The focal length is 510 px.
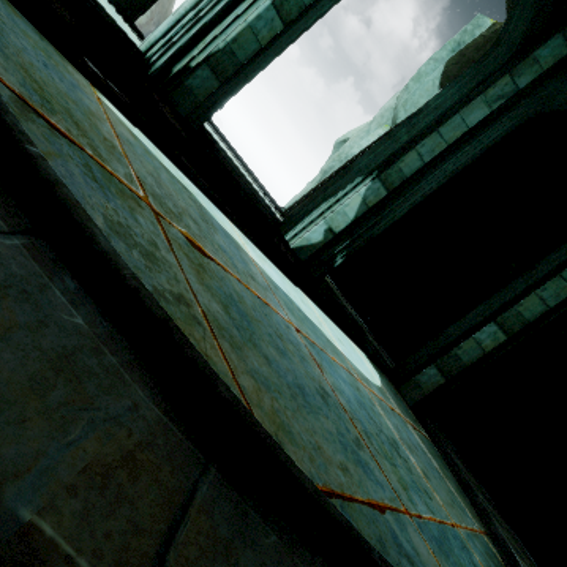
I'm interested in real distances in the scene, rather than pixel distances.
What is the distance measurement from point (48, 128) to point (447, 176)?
27.0ft

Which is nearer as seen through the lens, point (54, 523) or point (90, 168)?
point (54, 523)

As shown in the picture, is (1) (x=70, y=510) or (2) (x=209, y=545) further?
(2) (x=209, y=545)

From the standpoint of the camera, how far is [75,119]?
258cm

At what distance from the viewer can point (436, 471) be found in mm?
5556

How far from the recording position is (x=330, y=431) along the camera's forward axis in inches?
104

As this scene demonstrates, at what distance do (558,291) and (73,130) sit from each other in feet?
25.4

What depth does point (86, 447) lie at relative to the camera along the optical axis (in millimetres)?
856

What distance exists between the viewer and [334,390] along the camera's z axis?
3.52 metres

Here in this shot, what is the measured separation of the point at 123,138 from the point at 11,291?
96.6 inches

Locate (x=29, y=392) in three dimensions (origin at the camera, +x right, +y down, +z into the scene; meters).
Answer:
(-0.42, 0.19, 0.84)

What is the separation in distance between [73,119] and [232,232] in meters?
2.02

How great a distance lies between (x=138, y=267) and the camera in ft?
6.21

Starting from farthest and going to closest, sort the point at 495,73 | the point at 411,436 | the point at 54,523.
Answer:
the point at 495,73
the point at 411,436
the point at 54,523

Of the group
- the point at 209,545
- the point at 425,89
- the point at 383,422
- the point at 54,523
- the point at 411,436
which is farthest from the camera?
the point at 425,89

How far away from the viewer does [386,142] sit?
923cm

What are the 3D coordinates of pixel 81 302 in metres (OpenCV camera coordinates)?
(-0.47, 0.05, 1.21)

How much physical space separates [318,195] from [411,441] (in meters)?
5.26

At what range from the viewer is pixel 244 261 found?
3965 millimetres

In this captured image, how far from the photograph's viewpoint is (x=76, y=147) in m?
2.28

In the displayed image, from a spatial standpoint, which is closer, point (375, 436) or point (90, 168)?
point (90, 168)

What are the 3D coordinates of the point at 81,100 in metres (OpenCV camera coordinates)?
(-1.10, -0.98, 2.97)

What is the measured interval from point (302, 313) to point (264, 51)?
492 centimetres
